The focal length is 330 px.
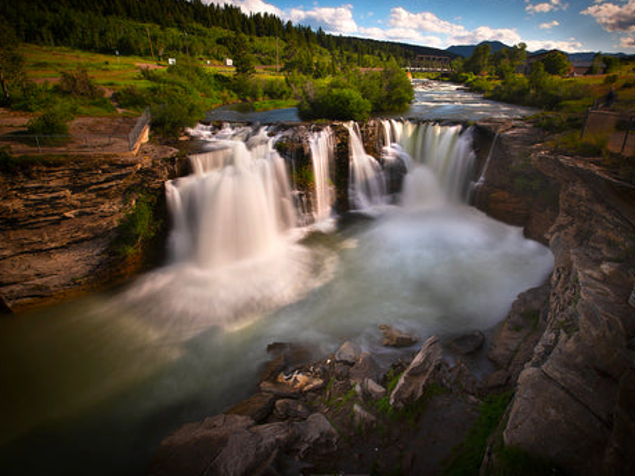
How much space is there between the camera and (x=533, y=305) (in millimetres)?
10963

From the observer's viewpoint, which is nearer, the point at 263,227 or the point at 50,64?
the point at 263,227

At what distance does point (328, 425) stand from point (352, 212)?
647 inches

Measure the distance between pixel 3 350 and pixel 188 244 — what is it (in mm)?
7647

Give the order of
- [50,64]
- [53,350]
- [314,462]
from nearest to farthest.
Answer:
[314,462] < [53,350] < [50,64]

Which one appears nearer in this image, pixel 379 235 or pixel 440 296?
pixel 440 296

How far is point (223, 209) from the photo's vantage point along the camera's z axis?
57.0ft

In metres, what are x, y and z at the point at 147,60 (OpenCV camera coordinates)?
(-33.95, -35.51, 68.92)

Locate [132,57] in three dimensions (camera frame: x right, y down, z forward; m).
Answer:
(-38.18, -37.21, 71.24)

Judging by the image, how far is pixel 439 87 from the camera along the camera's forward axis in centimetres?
6811

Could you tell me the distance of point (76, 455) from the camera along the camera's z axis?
8635 mm

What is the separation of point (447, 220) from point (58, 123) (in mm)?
21114

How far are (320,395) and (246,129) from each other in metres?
17.9

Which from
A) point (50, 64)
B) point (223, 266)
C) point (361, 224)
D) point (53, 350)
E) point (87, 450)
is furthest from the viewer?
point (50, 64)

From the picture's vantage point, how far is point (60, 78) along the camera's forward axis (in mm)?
35796

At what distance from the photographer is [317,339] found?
11878 mm

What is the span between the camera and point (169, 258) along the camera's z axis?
16.6m

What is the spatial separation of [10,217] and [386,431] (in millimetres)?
14888

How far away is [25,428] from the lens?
9356 millimetres

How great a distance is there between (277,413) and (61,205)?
1189 centimetres

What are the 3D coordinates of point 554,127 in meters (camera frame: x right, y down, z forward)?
(13.38, -6.20, 18.57)

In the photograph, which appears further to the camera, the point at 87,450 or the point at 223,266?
the point at 223,266

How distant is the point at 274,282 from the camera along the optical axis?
49.9ft
